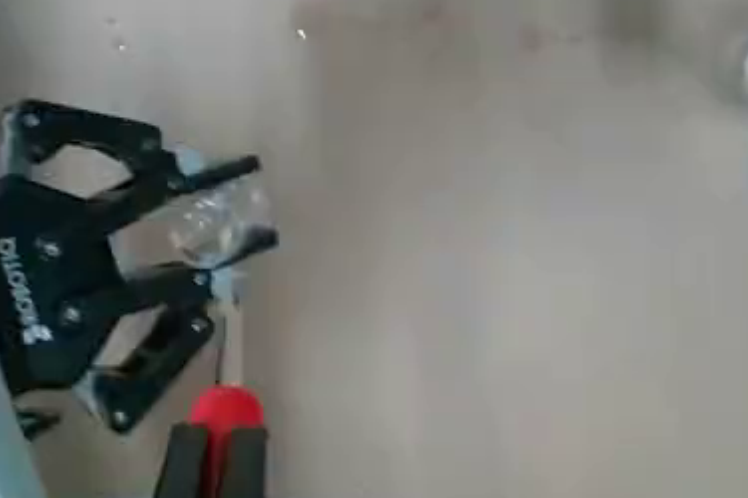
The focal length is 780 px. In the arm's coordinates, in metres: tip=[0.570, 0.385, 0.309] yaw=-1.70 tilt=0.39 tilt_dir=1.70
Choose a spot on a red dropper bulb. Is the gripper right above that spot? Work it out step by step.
Red dropper bulb: at (224, 409)
Going straight down, the gripper lands at: (458, 178)
Gap right in the picture ≈ 0.001 m
Gap up in the picture ≈ 0.011 m (measured parallel to the ground, though from here the point appears below the landing spot)
Picture right, in the arm's axes = (cos(yaw), sin(yaw)) = (cos(-1.70), sin(-1.70)) = (-0.129, -0.992)
Picture up, in the arm's axes = (-sin(yaw), cos(yaw)) = (0.992, -0.129)
Move = gap right × picture right + gap up × picture up = 0.001 × (-0.129, -0.992) + 0.011 × (0.992, -0.129) = (0.011, -0.002) m
New position = tip + move = (0.570, 0.385) + (0.011, -0.002) = (0.581, 0.383) m
Length of the move = √(0.011² + (-0.002)²) = 0.011 m
Lined up (within 0.02 m)? 0.011 < 0.02, so yes
